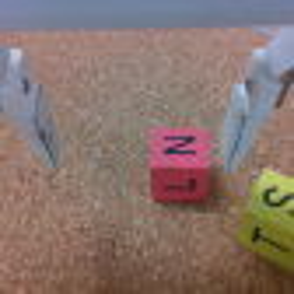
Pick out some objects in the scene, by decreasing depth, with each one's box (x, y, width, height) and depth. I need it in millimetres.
red letter block: [150, 130, 60, 70], 218 mm
yellow letter block: [238, 168, 56, 102], 190 mm

